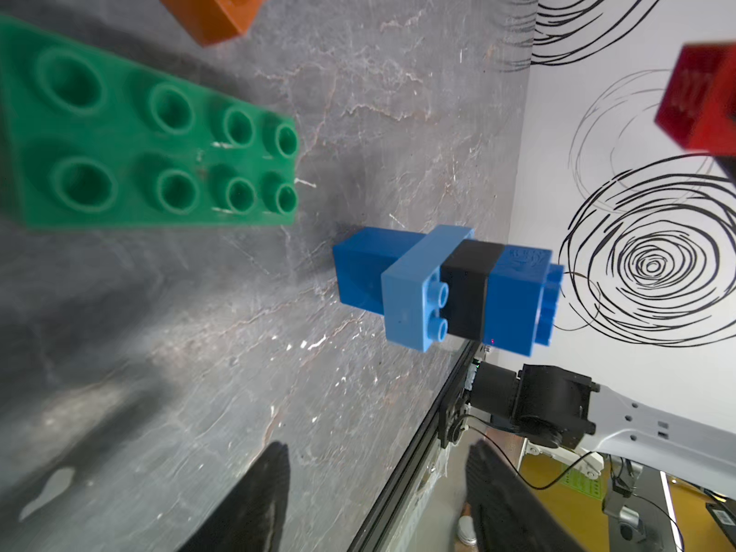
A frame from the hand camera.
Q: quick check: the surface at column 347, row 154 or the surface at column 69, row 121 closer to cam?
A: the surface at column 69, row 121
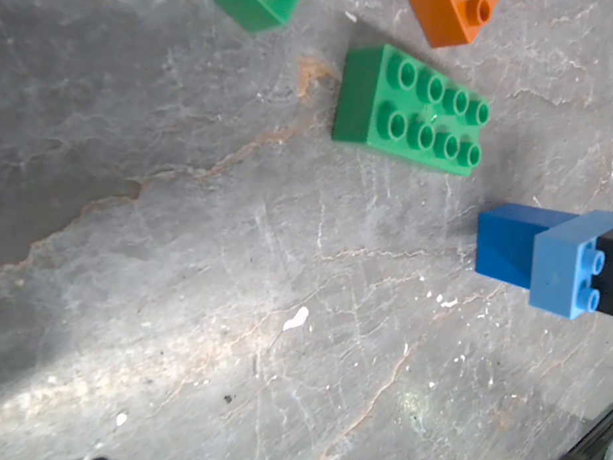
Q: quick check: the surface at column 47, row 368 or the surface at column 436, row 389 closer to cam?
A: the surface at column 47, row 368
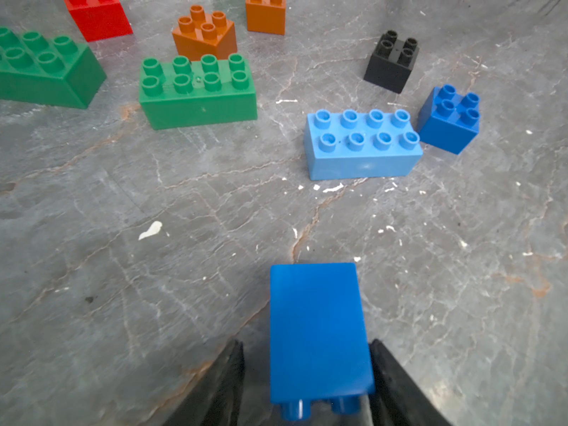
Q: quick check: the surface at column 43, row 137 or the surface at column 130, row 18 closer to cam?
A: the surface at column 43, row 137
